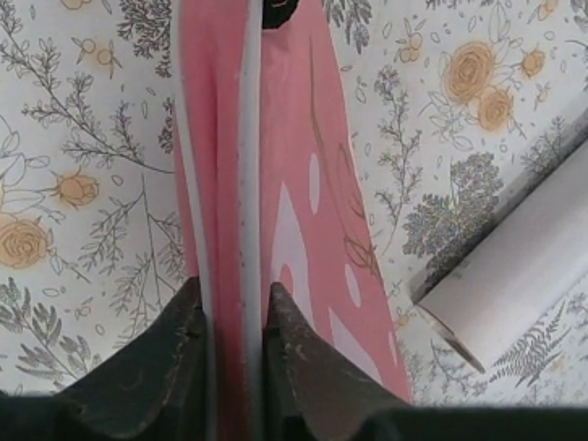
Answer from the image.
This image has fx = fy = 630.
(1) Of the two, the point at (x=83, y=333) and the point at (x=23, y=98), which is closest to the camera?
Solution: point at (x=23, y=98)
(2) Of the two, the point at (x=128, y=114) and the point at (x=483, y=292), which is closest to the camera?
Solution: point at (x=128, y=114)
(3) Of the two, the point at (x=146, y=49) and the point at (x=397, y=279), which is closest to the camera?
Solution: point at (x=146, y=49)
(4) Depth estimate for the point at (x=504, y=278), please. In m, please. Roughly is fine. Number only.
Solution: 0.44
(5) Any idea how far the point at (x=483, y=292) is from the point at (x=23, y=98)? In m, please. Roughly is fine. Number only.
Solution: 0.31
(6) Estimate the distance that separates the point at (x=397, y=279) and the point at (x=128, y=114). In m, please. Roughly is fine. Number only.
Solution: 0.24
